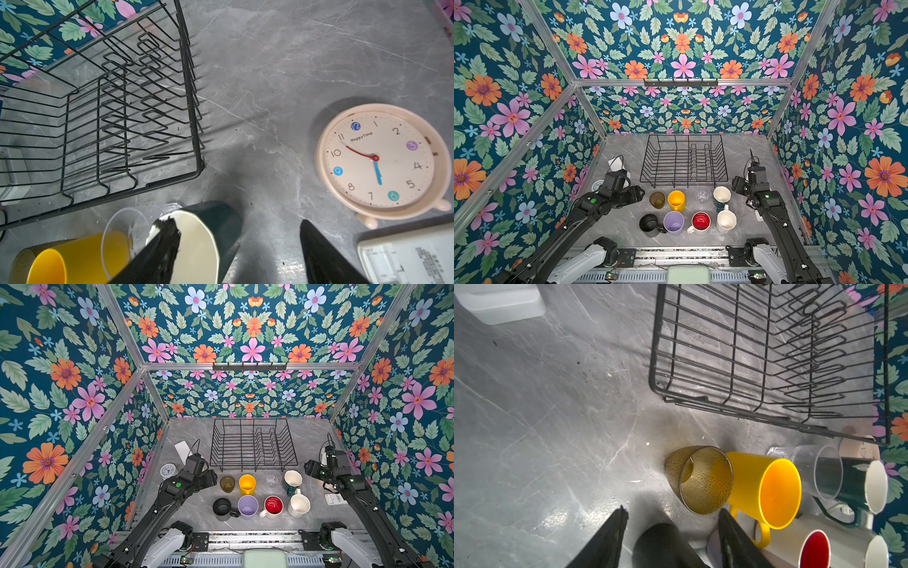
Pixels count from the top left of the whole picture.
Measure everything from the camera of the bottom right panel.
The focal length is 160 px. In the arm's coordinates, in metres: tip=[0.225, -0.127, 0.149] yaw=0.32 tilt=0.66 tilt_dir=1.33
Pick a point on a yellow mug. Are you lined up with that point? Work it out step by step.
Yellow mug: at (765, 490)
Going straight down, the gripper lands at: (632, 474)
Offset right in the picture ≈ 0.199 m
Offset up in the picture ≈ -0.029 m
Picture right, in the arm's axes = (cos(yaw), sin(yaw)) = (cos(0.32), sin(0.32)) = (0.949, 0.315)
Picture up, in the arm's axes = (-sin(yaw), cos(yaw)) = (-0.315, 0.949)
Move = offset right × picture right + offset up × picture up = 0.199 × (0.949, 0.315) + (-0.029) × (-0.315, 0.949) = (0.198, 0.035) m
New position = tip + move = (0.225, -0.127) + (0.198, 0.035) = (0.423, -0.092) m
Distance to move = √(0.198² + 0.035²) = 0.201 m
Lined up (within 0.02 m)? 0.201 ≥ 0.02, so no
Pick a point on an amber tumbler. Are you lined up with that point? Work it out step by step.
Amber tumbler: at (699, 481)
Going straight down, the gripper lands at: (632, 474)
Offset right in the picture ≈ 0.096 m
Offset up in the picture ≈ -0.012 m
Picture right, in the arm's axes = (cos(yaw), sin(yaw)) = (cos(0.32), sin(0.32)) = (0.949, 0.315)
Picture up, in the arm's axes = (-sin(yaw), cos(yaw)) = (-0.315, 0.949)
Move = offset right × picture right + offset up × picture up = 0.096 × (0.949, 0.315) + (-0.012) × (-0.315, 0.949) = (0.095, 0.019) m
New position = tip + move = (0.225, -0.127) + (0.095, 0.019) = (0.320, -0.108) m
Distance to move = √(0.095² + 0.019²) = 0.097 m
Lined up (within 0.02 m)? 0.097 ≥ 0.02, so no
